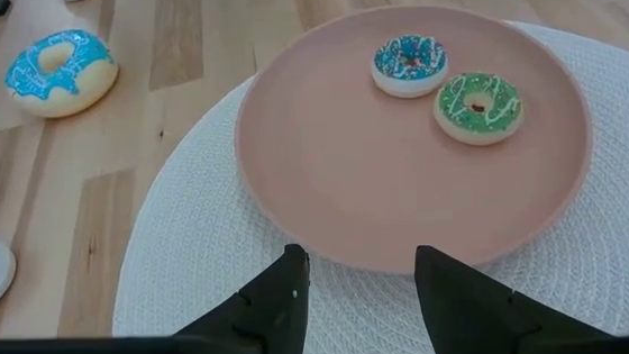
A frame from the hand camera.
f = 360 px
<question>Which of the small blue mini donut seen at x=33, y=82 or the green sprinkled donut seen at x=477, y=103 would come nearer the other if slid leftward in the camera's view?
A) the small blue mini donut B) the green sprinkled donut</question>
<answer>B) the green sprinkled donut</answer>
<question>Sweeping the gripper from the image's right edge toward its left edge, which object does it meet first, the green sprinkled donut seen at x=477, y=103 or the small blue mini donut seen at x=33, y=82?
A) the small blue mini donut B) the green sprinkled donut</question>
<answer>B) the green sprinkled donut</answer>
